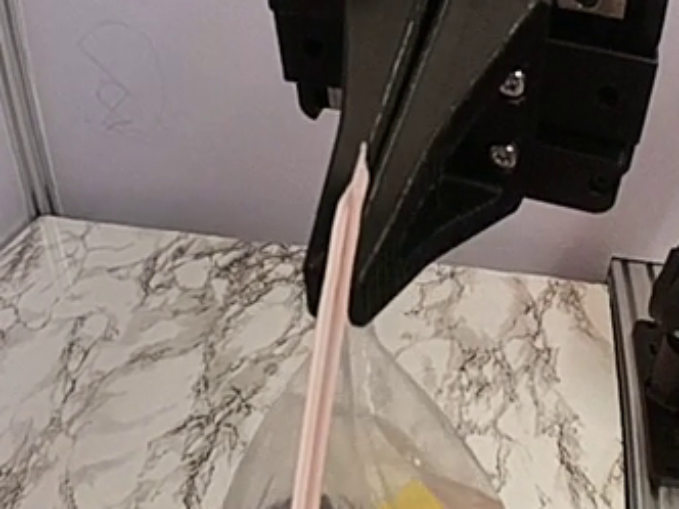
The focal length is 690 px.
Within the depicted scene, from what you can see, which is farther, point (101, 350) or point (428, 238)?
point (101, 350)

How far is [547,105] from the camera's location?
0.17m

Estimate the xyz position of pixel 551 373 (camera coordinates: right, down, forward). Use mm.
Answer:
(191, 105, 595)

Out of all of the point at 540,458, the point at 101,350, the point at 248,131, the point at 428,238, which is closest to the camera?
the point at 428,238

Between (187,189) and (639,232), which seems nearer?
(639,232)

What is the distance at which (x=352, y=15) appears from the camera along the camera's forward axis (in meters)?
0.14

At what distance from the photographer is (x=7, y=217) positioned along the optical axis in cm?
81.8

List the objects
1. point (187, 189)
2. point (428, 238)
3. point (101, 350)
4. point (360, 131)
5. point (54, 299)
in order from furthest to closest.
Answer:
point (187, 189), point (54, 299), point (101, 350), point (428, 238), point (360, 131)

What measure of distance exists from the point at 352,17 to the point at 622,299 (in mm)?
616

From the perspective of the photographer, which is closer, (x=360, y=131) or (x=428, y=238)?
(x=360, y=131)

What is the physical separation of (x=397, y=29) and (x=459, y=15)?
0.52 inches

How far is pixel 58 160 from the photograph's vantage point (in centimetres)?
84.9

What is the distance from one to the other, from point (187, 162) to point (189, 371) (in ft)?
0.97

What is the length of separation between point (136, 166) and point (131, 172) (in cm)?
1.2

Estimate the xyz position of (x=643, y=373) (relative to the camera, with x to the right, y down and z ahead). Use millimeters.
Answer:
(274, 105, 574)

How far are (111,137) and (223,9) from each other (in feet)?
0.75

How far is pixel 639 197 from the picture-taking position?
69.2 cm

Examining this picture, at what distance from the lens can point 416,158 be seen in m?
0.13

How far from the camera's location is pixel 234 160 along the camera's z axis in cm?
78.4

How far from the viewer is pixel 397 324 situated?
659 mm

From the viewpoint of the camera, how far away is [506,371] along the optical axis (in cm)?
59.8

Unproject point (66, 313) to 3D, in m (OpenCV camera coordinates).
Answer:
(-0.283, 0.062, 0.677)

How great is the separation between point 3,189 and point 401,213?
81.1 centimetres
